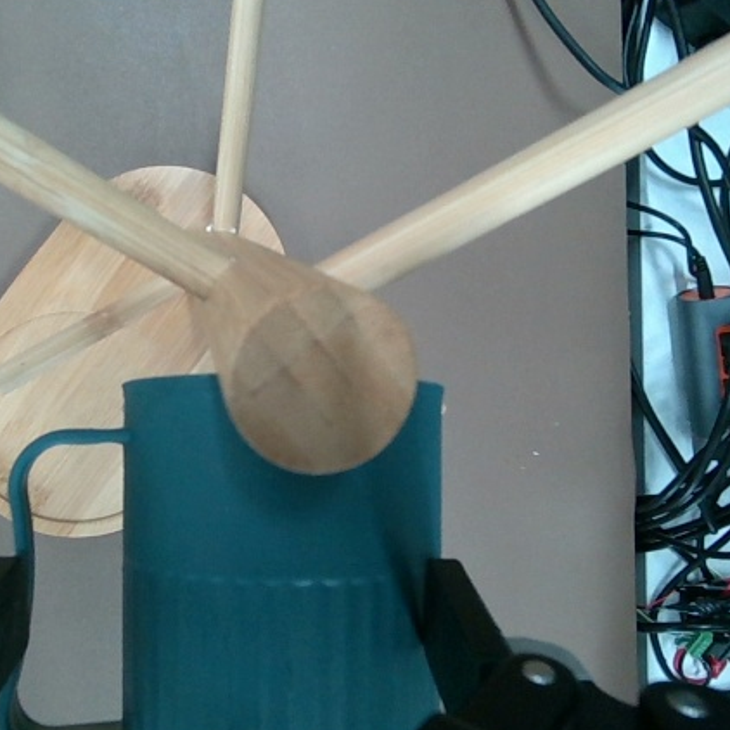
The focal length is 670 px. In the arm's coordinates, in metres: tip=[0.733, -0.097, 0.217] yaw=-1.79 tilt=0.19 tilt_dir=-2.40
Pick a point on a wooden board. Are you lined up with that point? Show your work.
Wooden board: at (73, 277)
Where the gripper would land: (226, 598)
Gap right in the image ≈ -0.057 m
Gap up in the image ≈ 0.061 m
Image right, in the arm's axes = (cos(yaw), sin(yaw)) = (cos(-1.79), sin(-1.79)) = (-0.217, -0.976)
Image up, in the arm's axes = (-sin(yaw), cos(yaw)) = (0.976, -0.217)
Move = gap right * image right + gap up * image up = -0.057 * (-0.217, -0.976) + 0.061 * (0.976, -0.217) = (0.072, 0.042) m
Target = tip + move = (0.733, -0.097) + (0.072, 0.042) = (0.805, -0.055) m
Distance to move = sqrt(0.072^2 + 0.042^2) = 0.083 m
Lined up (within 0.02 m)? 0.083 >= 0.02, so no
